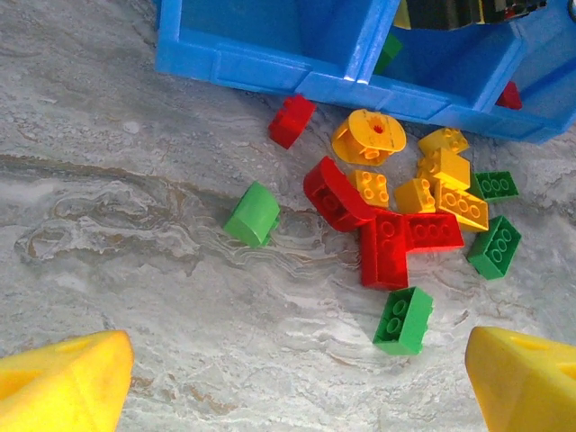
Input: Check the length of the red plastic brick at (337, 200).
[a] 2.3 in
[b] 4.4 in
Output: a
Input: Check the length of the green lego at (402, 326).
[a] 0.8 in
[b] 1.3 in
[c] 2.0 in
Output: c
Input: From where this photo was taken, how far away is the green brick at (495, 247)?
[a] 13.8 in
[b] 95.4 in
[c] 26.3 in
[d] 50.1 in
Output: a
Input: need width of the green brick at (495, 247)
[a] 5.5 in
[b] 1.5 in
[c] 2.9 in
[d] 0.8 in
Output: b
